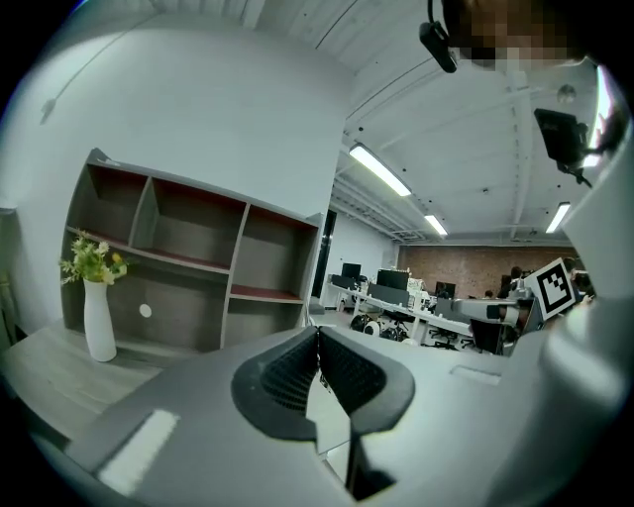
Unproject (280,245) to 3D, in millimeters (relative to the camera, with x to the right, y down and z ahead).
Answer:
(-141, -34, 587)

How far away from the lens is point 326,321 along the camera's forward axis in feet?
9.807

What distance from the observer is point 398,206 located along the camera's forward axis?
10.744 ft

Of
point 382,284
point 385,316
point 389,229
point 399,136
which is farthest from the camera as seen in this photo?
point 389,229

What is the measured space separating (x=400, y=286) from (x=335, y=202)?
250.8cm

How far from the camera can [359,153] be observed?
4.874ft

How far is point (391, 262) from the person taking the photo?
515.4 centimetres

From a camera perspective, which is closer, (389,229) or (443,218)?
(443,218)

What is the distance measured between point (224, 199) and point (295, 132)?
50.3 cm

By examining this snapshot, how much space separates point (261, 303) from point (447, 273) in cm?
542.1

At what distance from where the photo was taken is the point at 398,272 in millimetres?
2275

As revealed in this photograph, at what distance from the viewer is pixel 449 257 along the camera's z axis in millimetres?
3822

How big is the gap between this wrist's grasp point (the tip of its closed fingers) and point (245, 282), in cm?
49.3

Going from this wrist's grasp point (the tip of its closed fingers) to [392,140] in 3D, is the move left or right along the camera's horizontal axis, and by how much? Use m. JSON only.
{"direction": "right", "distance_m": 0.860}

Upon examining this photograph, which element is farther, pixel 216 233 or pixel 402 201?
pixel 402 201

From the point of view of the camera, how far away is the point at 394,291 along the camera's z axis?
219.8 centimetres

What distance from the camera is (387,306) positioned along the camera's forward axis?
7.165 ft

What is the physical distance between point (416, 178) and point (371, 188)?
0.919m

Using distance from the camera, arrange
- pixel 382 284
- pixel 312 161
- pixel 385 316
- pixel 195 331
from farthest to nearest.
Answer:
pixel 385 316 → pixel 382 284 → pixel 312 161 → pixel 195 331

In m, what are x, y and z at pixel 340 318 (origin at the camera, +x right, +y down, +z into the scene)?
(0.551, 1.491, 3.239)

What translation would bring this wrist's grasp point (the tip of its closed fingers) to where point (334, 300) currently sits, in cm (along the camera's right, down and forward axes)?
(46.4, 117.8, 366.9)

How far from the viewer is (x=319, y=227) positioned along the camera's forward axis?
529mm

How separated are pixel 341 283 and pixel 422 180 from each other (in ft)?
8.609

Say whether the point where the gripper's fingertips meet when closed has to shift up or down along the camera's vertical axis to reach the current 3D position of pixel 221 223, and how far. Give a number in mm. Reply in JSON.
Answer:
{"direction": "up", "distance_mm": 160}

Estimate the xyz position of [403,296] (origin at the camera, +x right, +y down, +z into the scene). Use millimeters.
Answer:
(1335, 660, 2046)

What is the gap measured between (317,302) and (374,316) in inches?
57.10

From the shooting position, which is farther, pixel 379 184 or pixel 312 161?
pixel 379 184
